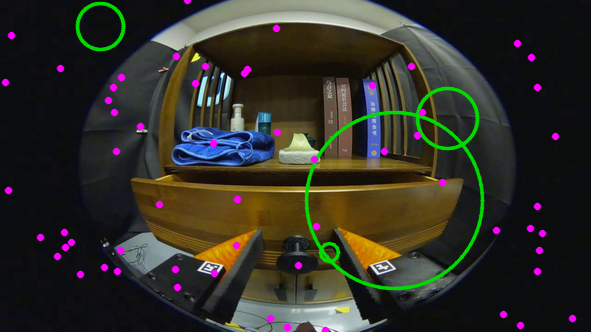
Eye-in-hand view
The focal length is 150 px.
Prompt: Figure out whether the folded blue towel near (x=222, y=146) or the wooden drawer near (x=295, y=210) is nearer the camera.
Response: the wooden drawer

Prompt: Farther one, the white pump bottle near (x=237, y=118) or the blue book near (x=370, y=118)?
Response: the white pump bottle

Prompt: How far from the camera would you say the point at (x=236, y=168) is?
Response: 20.8cm

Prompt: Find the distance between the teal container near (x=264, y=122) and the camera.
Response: 40.0cm

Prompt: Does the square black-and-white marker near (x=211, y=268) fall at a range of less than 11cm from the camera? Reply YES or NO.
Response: YES

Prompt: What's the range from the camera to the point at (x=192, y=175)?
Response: 22.6cm

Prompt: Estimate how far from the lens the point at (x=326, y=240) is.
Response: 14.0cm

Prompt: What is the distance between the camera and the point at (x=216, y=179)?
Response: 22.6cm

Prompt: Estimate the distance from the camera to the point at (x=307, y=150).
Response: 25.2cm

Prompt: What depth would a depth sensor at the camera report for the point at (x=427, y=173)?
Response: 21.7cm

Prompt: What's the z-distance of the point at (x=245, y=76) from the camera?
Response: 46.4cm

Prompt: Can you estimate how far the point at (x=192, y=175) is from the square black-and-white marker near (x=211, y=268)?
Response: 22.6cm

